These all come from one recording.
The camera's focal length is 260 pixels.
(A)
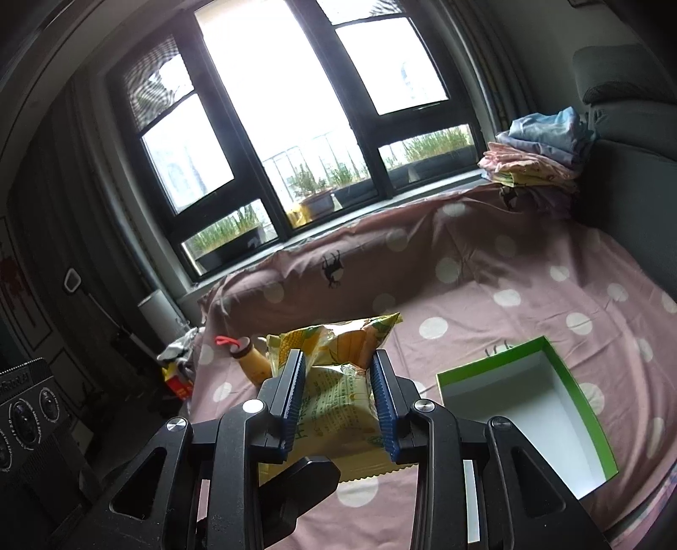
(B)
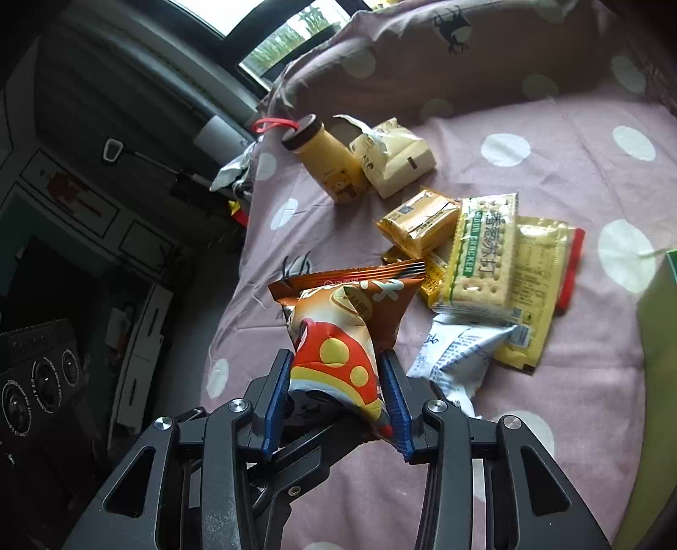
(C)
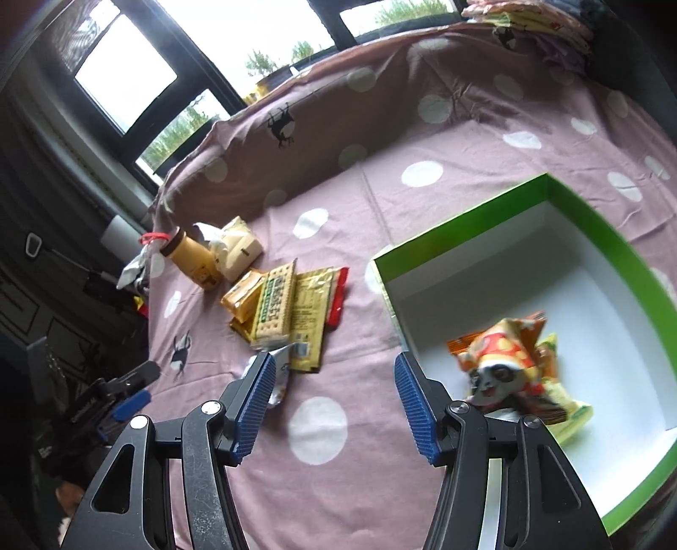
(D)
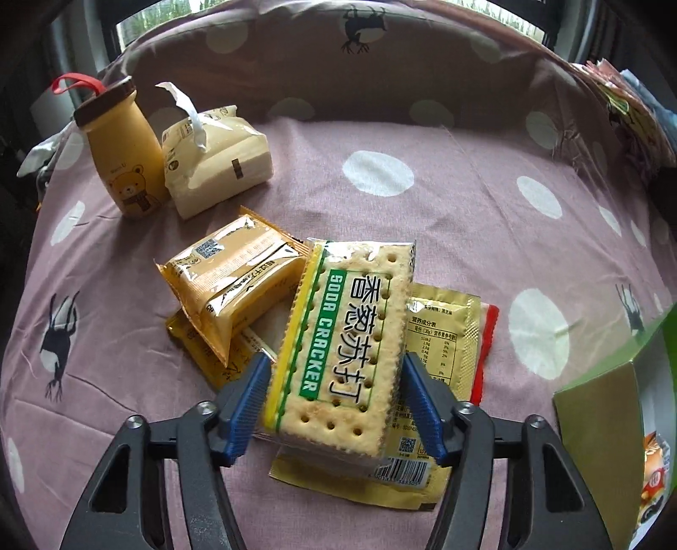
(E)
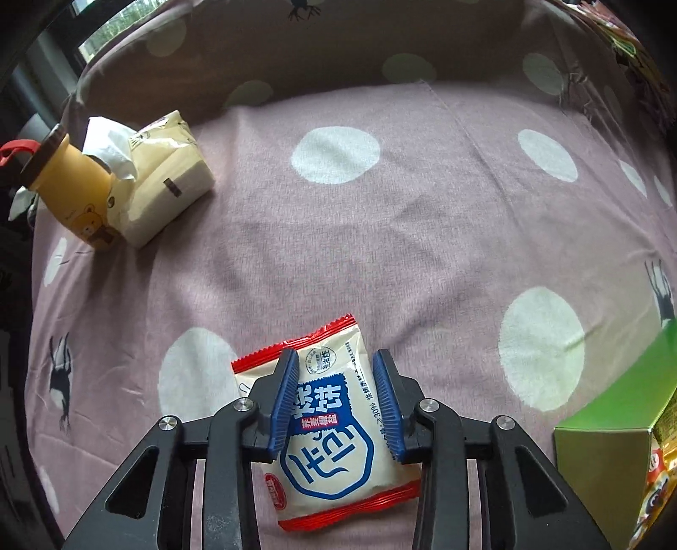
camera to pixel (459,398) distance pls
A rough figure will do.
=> 108 mm or so.
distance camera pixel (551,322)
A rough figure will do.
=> Roughly 111 mm.
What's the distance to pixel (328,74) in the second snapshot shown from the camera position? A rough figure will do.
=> Somewhere near 391 mm.
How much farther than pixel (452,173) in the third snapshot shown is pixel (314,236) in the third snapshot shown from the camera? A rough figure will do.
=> Just about 72 mm.
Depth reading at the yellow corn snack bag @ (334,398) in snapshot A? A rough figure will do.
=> Looks like 97 mm.
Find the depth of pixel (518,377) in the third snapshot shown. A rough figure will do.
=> Approximately 111 mm.
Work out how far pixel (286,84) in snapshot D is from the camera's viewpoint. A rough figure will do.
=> It's 276 mm away.
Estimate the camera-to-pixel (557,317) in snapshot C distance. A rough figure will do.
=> It's 167 mm away.
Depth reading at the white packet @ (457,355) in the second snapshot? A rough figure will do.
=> The camera is 149 mm from the white packet @ (457,355) in the second snapshot.
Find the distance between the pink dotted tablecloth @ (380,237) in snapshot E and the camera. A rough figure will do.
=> The pink dotted tablecloth @ (380,237) in snapshot E sits about 144 mm away.
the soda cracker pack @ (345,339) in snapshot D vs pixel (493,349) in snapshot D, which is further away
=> Pixel (493,349) in snapshot D is further away.
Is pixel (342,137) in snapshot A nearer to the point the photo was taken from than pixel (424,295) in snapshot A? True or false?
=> False
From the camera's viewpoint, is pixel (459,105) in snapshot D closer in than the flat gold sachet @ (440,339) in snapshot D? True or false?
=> False
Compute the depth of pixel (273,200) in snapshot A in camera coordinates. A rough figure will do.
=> About 1268 mm from the camera.
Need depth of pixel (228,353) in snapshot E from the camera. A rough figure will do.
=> I'd estimate 131 mm.
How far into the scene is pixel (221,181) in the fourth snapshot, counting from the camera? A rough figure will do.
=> Somewhere near 181 mm.
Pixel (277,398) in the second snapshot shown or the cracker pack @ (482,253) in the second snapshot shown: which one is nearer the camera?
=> Pixel (277,398) in the second snapshot shown is the nearer one.
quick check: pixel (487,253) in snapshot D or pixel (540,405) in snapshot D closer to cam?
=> That would be pixel (540,405) in snapshot D.
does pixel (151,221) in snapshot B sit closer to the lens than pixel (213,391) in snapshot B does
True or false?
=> False
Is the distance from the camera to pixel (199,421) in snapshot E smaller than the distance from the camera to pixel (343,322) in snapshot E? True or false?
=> True
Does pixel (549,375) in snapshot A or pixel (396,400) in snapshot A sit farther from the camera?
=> Pixel (549,375) in snapshot A is more distant.
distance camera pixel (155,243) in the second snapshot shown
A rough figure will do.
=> Depth: 1887 mm.
